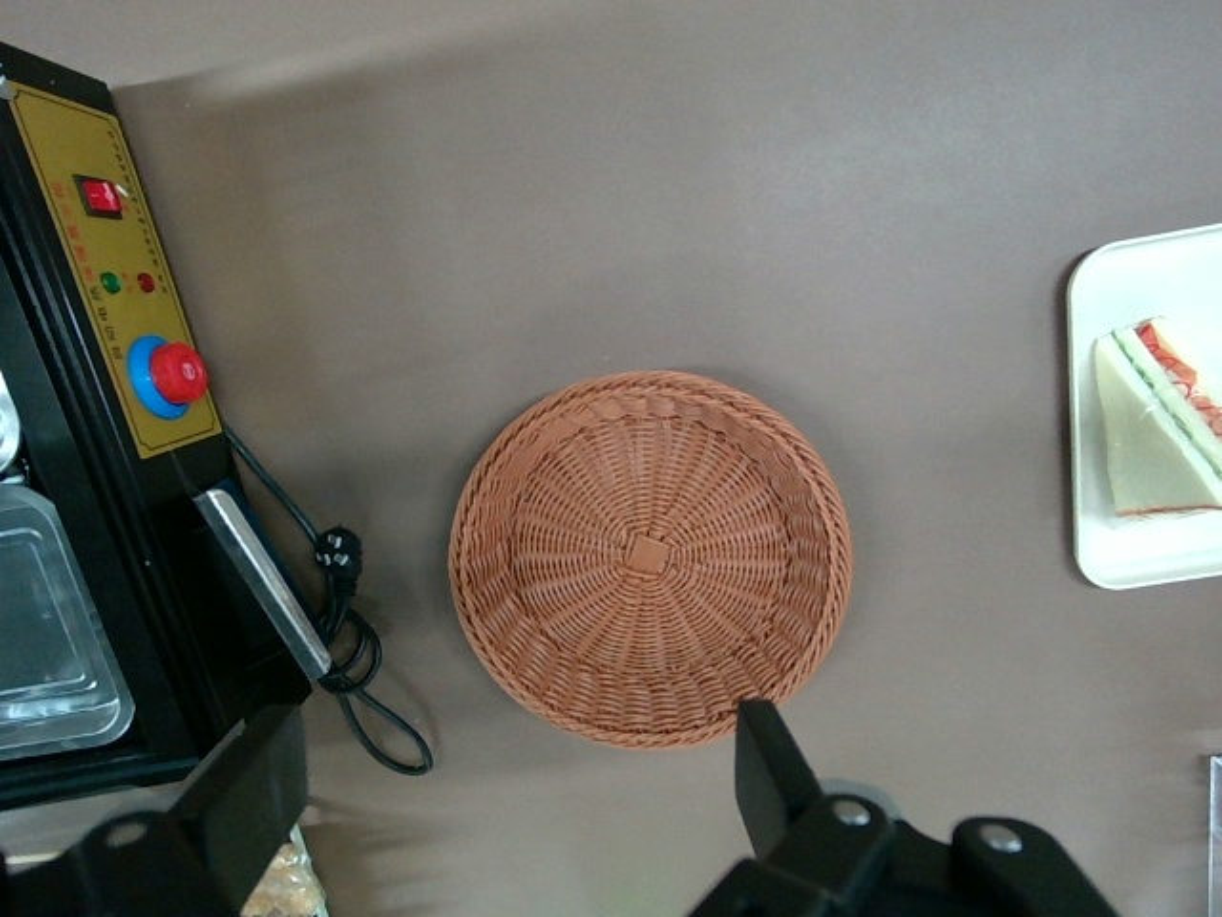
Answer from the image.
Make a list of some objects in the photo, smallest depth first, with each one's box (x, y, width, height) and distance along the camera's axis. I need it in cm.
sandwich: [1094, 317, 128, 199]; 49.7 cm
white rectangular plate: [1067, 225, 155, 363]; 52.7 cm
clear plastic container: [0, 483, 134, 277]; 53.5 cm
round wicker basket: [451, 373, 401, 374]; 58.1 cm

